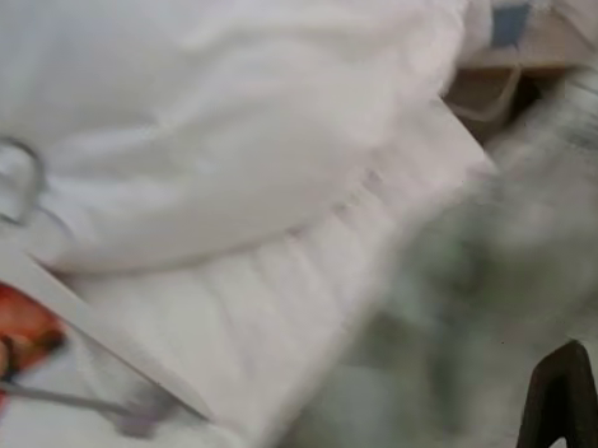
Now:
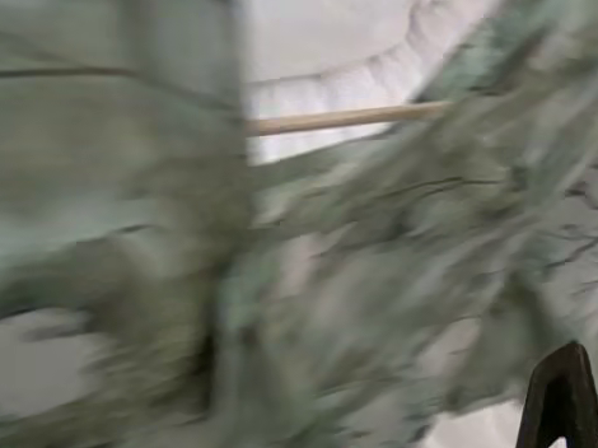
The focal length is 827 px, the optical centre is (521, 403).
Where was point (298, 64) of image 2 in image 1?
[279, 225]
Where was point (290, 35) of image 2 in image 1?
[269, 199]
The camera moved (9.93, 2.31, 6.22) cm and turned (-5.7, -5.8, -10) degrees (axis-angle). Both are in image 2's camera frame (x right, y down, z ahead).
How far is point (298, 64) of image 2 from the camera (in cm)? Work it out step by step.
In image 1: (279, 225)
Lens distortion: small
With the camera's turn undone = (279, 225) rotated by (5.7, 5.8, 10) degrees = (403, 109)
Parallax in x = 403 - 298 = 105 px
Pixels from centre = 403 - 521 = -118 px
Depth = (focal length × move right - pixels from centre × move ahead) / parallax = (827 × 9.93 - (-118) × 6.22) / 105 = (8212.11 - (-733.96)) / 105 = 8946.07 / 105 = 85.2 cm
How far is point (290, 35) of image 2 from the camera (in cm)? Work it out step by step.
In image 1: (269, 199)
Lens distortion: small
With the camera's turn undone = (269, 199) rotated by (5.7, 5.8, 10) degrees = (397, 81)
Parallax in x = 397 - 290 = 107 px
Pixels from centre = 397 - 521 = -124 px
Depth = (focal length × move right - pixels from centre × move ahead) / parallax = (827 × 9.93 - (-124) × 6.22) / 107 = (8212.11 - (-771.28)) / 107 = 8983.39 / 107 = 84.0 cm
